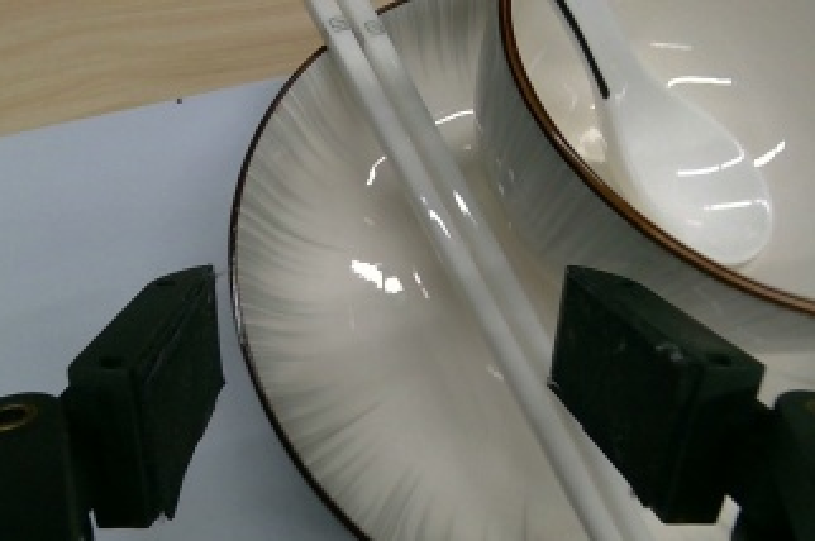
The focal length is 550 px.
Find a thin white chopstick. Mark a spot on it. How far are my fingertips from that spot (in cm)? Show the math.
Where the fingertips would meet: pixel (403, 313), depth ≈ 11.2 cm
Thin white chopstick: pixel (550, 423), depth ≈ 14.1 cm
Ahead = object depth − fingertip depth = 14.1 − 11.2 = 2.9 cm
Right of the fingertips ≈ 4.1 cm
Down from the fingertips ≈ 2.9 cm
Total distance = √(ahead² + right² + down²) = √(2.9² + 4.1² + 2.9²) = 5.8 cm
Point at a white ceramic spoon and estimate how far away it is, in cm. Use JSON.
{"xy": [692, 183], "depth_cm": 14.0}
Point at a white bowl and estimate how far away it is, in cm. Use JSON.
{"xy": [393, 410], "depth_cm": 14.3}
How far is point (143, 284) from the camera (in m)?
0.16
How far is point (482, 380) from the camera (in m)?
0.15
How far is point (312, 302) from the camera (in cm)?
14.7
